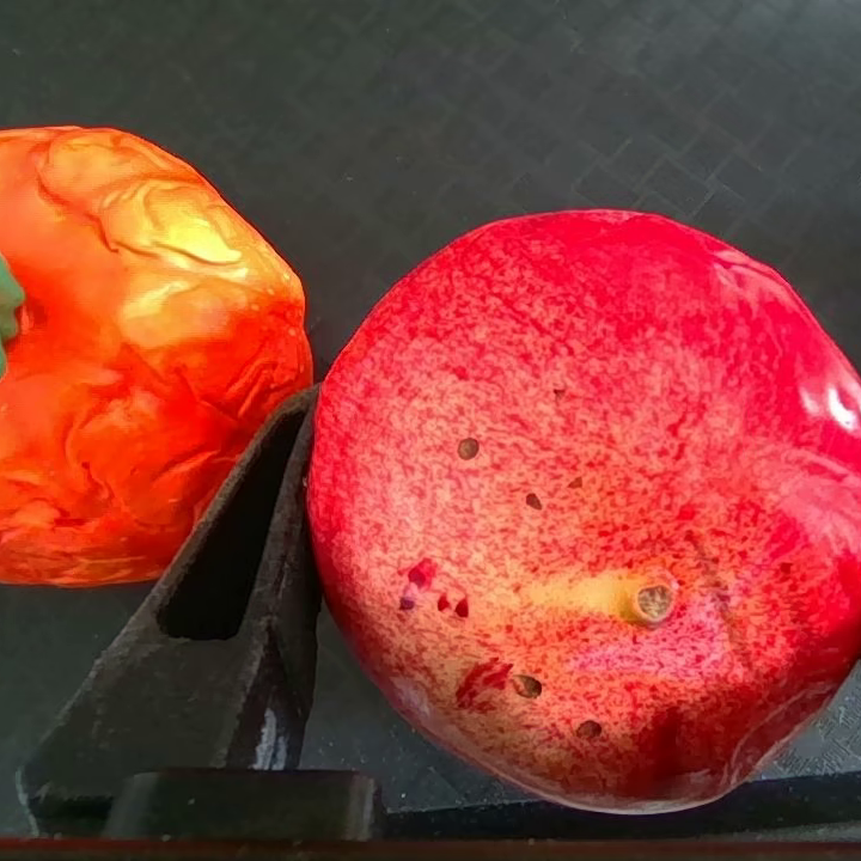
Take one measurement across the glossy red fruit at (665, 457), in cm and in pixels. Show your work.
Physical size ≈ 6.1 cm
Opposite edges: (378, 684), (824, 332)
Apparent size = √((824 - 378)² + (684 - 332)²) = 568 px
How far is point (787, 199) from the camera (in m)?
0.17
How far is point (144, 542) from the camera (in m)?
0.11
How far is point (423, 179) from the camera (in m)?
0.17
